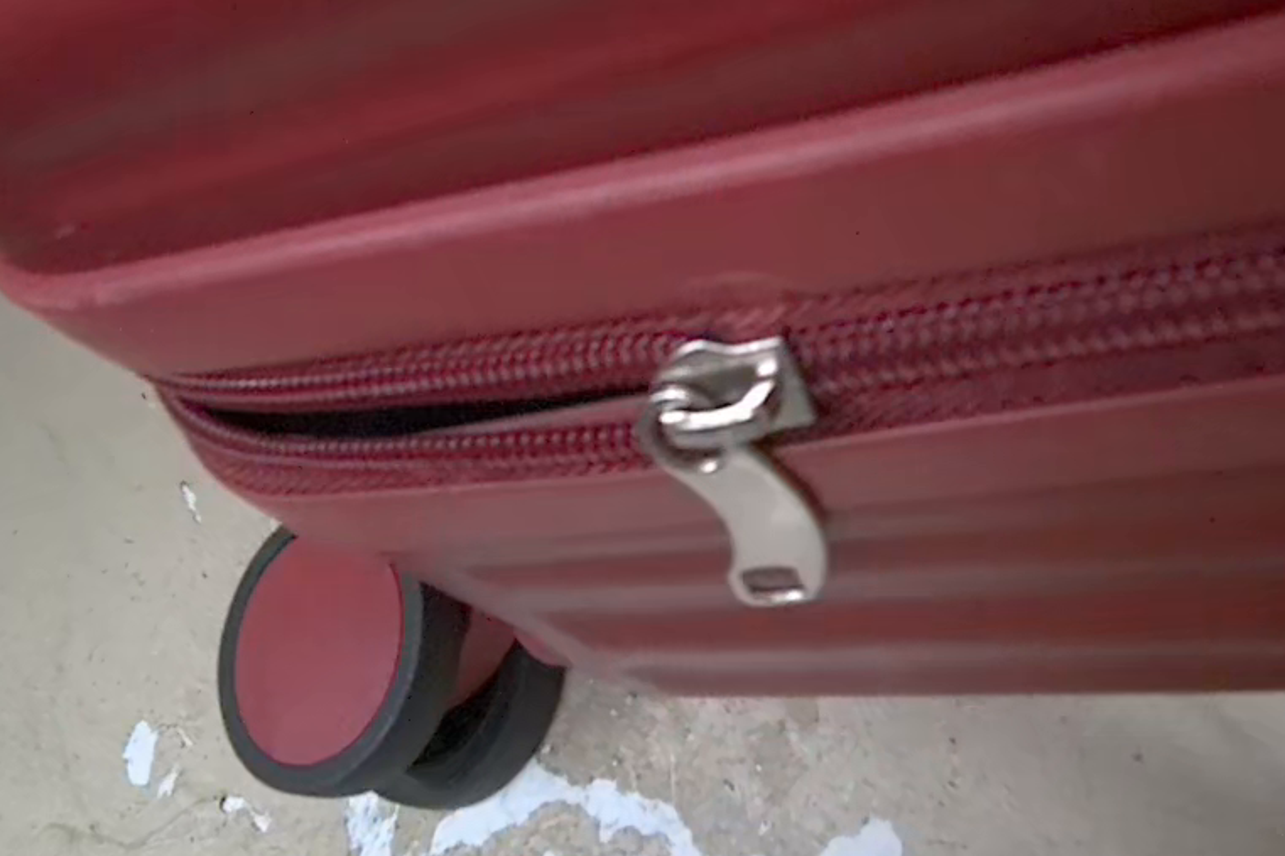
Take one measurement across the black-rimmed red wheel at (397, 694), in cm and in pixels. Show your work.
Physical size ≈ 6.8 cm
Edges: (223, 637), (539, 742)
Size in the image = √((539 − 223)² + (742 − 637)²) = 333 px
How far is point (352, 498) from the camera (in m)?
0.13
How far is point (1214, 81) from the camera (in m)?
0.07
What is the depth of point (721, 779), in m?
0.23
